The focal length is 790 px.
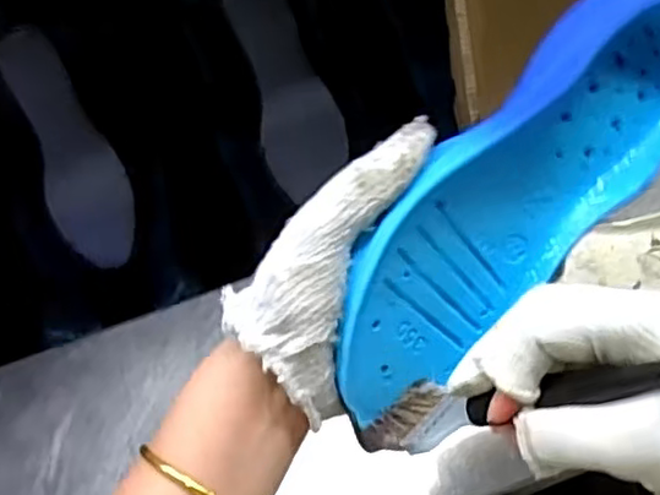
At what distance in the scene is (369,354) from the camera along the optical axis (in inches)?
13.87

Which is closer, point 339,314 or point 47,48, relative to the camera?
point 339,314

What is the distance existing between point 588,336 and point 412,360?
9.7cm

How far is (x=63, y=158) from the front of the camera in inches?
30.45

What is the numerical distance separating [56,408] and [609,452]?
48.4 cm

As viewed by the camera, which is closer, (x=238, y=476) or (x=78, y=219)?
(x=238, y=476)

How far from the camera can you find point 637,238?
58.5 cm

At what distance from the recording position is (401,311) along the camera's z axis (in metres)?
0.357

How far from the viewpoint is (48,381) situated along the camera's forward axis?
26.07 inches

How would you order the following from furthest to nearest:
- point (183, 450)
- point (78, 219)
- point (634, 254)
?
point (78, 219) → point (634, 254) → point (183, 450)

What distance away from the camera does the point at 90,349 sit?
26.63 inches

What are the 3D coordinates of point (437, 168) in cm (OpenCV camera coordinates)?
(4.7, -3.4, 34.5)

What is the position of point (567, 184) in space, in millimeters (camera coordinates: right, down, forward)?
(112, -30, 365)

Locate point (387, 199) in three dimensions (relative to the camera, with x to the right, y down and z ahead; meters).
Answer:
(0.025, -0.020, 0.335)

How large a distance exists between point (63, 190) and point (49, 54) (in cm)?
12.1

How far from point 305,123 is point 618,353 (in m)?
0.512

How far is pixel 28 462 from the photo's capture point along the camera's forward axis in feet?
2.082

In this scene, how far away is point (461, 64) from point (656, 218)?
0.667 feet

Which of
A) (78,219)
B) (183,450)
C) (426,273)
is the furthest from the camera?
(78,219)

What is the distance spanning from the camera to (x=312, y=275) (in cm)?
33.1

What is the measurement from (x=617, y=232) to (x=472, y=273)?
0.275 metres

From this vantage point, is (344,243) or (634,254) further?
(634,254)

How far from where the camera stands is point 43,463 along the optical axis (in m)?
0.633
